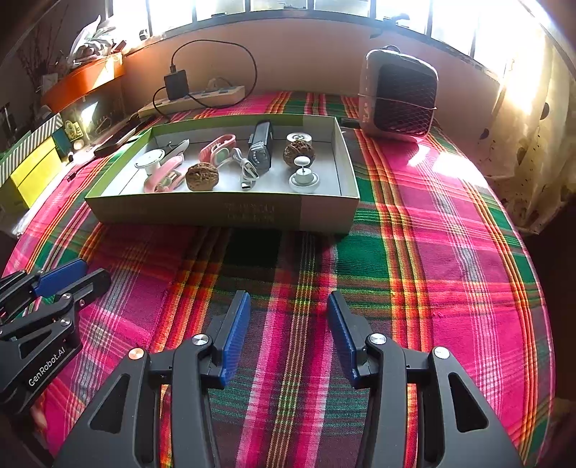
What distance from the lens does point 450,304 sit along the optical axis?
12.1 cm

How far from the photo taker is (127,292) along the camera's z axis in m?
0.128

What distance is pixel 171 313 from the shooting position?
121 mm

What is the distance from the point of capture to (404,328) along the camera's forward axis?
11.4cm

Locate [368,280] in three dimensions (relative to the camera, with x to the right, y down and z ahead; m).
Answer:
(0.053, 0.025, 0.136)

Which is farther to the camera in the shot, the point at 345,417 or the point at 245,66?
the point at 245,66

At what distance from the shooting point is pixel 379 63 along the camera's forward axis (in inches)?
7.42

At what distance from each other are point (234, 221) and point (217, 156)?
9.3 centimetres

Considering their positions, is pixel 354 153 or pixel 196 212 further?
pixel 354 153

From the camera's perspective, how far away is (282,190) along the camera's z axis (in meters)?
0.189

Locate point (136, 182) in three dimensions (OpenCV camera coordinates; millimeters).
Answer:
(-171, -68, 206)

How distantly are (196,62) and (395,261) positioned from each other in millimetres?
596

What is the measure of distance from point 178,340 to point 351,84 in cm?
55.7

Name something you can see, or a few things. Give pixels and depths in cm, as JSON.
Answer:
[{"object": "small heater", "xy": [400, 99], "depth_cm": 21.5}]

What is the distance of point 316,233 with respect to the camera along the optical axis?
15.9cm

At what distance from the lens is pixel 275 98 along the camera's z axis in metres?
0.393

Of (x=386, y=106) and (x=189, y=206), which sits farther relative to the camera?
(x=386, y=106)

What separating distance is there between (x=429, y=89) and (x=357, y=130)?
0.432 ft
